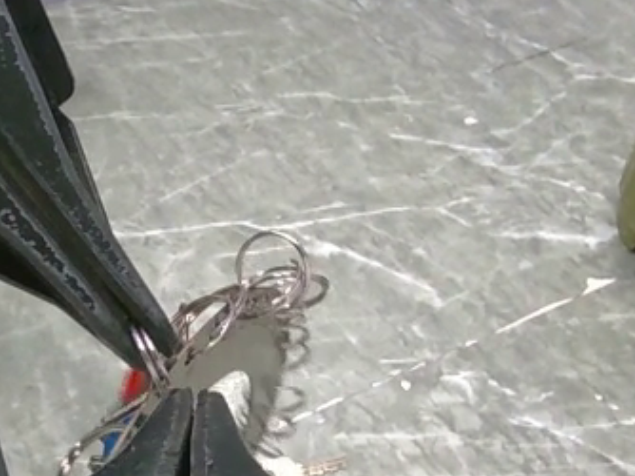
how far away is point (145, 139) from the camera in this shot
about 62.3 cm
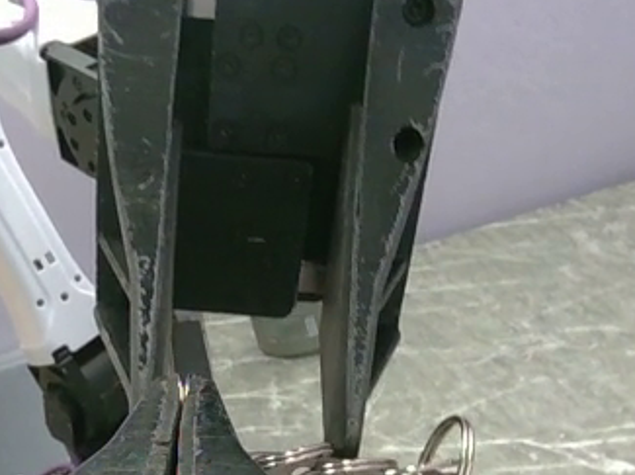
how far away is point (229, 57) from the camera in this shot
about 20.4 cm
